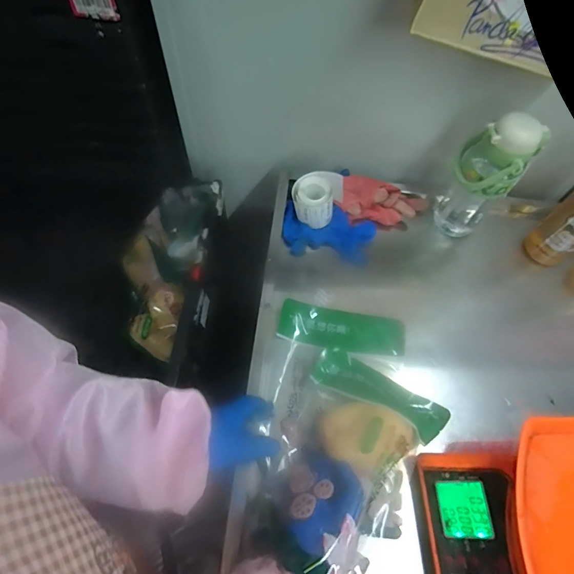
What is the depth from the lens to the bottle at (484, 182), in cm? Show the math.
Edges: (528, 114), (441, 229)
Actual size parallel to the image plane ≈ 23.0 cm
Size in the image = √((528 - 441)² + (229 - 114)²) = 144 px
Focal length ≈ 390 px
Depth = focal length · actual size / size in the image = 390 · 23.0 / 144 = 62.3 cm
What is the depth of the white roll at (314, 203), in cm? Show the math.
Edges: (317, 171), (317, 229)
Actual size parallel to the image plane ≈ 10.0 cm
Size in the image = 229 - 171 = 58 px
Depth = focal length · actual size / size in the image = 390 · 10.0 / 58 = 67.2 cm
